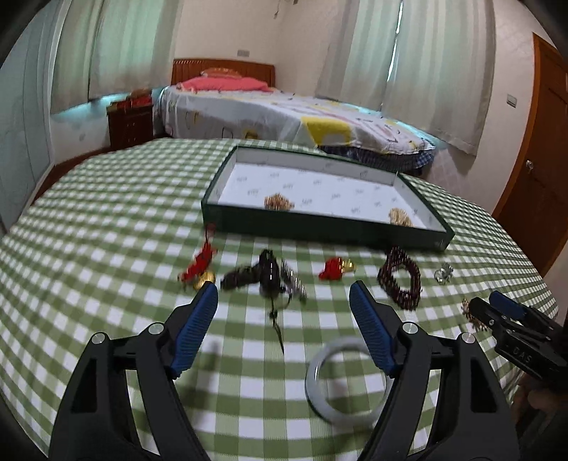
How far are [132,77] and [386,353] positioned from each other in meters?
2.538

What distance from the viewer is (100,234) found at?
0.190 m

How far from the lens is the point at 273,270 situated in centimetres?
18.1

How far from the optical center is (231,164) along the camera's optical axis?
0.346 metres

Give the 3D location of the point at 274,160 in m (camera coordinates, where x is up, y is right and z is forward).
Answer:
(0.125, -0.017, 0.390)

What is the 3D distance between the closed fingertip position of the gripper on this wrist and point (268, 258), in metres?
0.061

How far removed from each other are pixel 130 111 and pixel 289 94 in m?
1.687

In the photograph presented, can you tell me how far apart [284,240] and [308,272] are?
0.049m

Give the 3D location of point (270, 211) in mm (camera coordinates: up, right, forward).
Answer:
(17, -13, 213)

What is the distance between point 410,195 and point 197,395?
1.390 feet

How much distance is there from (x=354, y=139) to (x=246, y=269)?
69.1 centimetres

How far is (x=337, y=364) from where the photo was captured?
0.132m

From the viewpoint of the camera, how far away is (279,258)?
8.35 inches

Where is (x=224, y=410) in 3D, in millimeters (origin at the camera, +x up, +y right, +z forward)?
(-112, -37, 96)

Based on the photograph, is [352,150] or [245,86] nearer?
[352,150]

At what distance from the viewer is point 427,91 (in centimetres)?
116.7

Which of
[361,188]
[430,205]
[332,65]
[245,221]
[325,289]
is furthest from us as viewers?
[332,65]

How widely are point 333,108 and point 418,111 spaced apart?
30.25 inches

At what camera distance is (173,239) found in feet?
0.686

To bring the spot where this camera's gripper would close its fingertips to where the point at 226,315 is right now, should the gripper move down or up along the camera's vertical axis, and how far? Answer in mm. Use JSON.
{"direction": "down", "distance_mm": 31}

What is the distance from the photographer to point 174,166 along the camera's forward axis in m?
0.351

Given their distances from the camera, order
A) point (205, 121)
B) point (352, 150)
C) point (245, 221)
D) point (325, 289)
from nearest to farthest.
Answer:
point (325, 289), point (245, 221), point (352, 150), point (205, 121)

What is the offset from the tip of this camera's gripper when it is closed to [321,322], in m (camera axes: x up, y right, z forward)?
(-0.039, 0.030, 0.031)

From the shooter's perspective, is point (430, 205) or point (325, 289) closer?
point (325, 289)

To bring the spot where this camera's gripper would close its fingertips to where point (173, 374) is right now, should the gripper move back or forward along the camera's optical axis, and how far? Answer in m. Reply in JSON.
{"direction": "back", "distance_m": 0.075}

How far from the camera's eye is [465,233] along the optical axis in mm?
328

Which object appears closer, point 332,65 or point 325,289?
point 325,289
